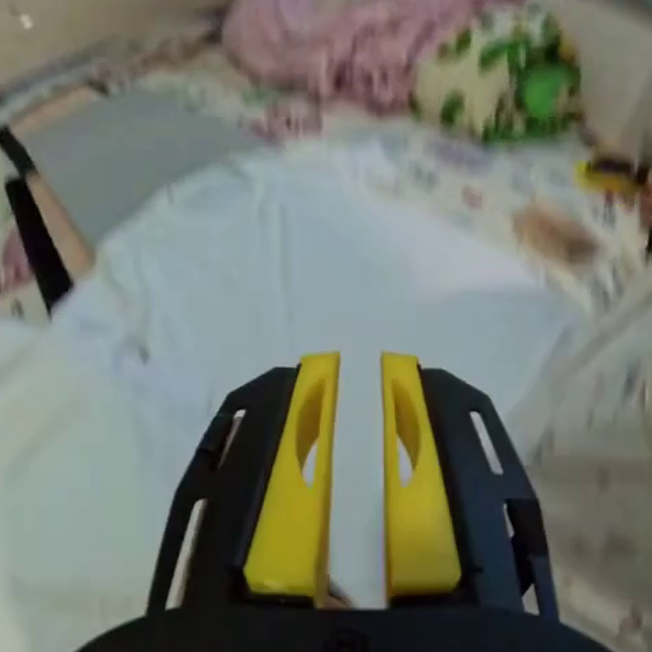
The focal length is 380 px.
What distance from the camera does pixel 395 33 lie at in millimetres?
1012

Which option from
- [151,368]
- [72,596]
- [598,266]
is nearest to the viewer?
[72,596]

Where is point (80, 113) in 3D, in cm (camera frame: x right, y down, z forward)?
(-92.6, -79.8, 115.7)

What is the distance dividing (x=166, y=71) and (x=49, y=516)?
1.68 metres

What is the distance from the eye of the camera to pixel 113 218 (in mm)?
754

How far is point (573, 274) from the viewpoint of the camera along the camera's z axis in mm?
722

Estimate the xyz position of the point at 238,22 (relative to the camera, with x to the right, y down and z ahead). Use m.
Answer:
(-0.377, -1.241, 1.278)

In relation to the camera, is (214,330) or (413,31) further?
(413,31)

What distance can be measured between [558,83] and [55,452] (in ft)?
5.70

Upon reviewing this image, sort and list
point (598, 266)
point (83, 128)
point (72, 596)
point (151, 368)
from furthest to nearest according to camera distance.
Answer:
point (83, 128) → point (598, 266) → point (151, 368) → point (72, 596)

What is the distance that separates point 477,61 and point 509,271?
0.74 m

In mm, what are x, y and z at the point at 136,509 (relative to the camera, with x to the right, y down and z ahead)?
(-246, 229, 425)

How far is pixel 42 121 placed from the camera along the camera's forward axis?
3.807 feet

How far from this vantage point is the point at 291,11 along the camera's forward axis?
114.4 cm

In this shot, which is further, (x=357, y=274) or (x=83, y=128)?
(x=83, y=128)

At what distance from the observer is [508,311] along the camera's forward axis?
2.114 ft

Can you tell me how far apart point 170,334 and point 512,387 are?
0.55m

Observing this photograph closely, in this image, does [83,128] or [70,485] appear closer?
[70,485]

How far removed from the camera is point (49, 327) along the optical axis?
0.57 m

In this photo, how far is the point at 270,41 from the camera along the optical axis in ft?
3.93

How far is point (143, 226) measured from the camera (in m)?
0.72

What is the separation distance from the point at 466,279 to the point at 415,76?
2.648ft

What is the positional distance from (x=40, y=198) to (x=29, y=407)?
62.6cm
